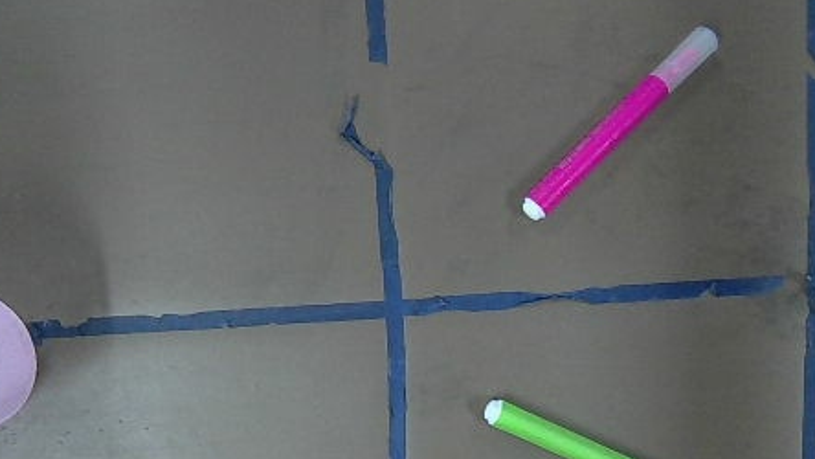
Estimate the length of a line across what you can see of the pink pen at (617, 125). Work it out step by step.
Real size ~ 13.7 cm
Opposite edges: (526, 216), (713, 31)
Apparent size = sqrt((713 - 526)**2 + (216 - 31)**2) = 263 px
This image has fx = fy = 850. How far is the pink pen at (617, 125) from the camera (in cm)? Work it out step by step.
Distance from the camera = focal length * real size / apparent size = 850 * 13.7 / 263 = 44.3 cm
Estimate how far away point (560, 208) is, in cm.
47.1
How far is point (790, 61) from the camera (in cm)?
45.9
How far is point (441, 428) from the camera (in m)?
0.489
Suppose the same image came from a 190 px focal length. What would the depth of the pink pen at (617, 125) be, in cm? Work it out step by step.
Distance from the camera = focal length * real size / apparent size = 190 * 13.7 / 263 = 9.9 cm
